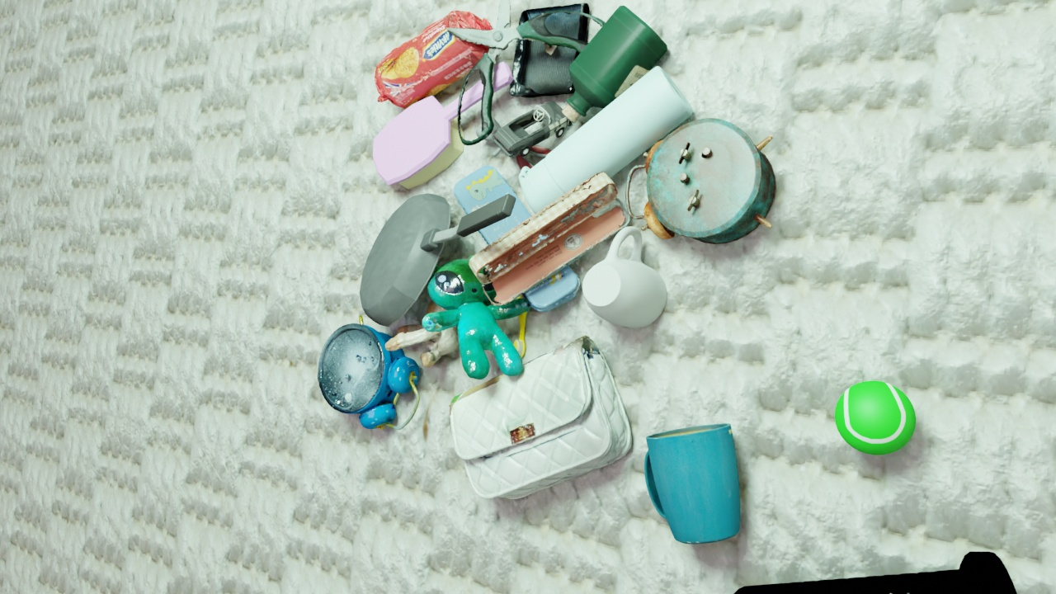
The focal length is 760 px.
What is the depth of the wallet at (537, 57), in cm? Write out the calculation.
Endpoints: (549, 7), (549, 96)
Actual size ≈ 10.8 cm
Size in the image = 96 - 7 = 89 px
Depth = focal length · actual size / size in the image = 760 · 10.8 / 89 = 92.2 cm
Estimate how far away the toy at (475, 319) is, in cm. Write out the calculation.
Endpoints: (468, 260), (468, 376)
Actual size ≈ 13.4 cm
Size in the image = 376 - 260 = 116 px
Depth = focal length · actual size / size in the image = 760 · 13.4 / 116 = 87.8 cm
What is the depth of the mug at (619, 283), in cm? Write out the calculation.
Endpoints: (627, 226), (627, 328)
Actual size ≈ 10.7 cm
Size in the image = 328 - 226 = 102 px
Depth = focal length · actual size / size in the image = 760 · 10.7 / 102 = 79.7 cm
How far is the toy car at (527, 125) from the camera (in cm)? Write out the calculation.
Endpoints: (497, 144), (564, 114)
Actual size ≈ 8.7 cm
Size in the image = √((564 - 497)² + (144 - 114)²) = 73 px
Depth = focal length · actual size / size in the image = 760 · 8.7 / 73 = 90.6 cm
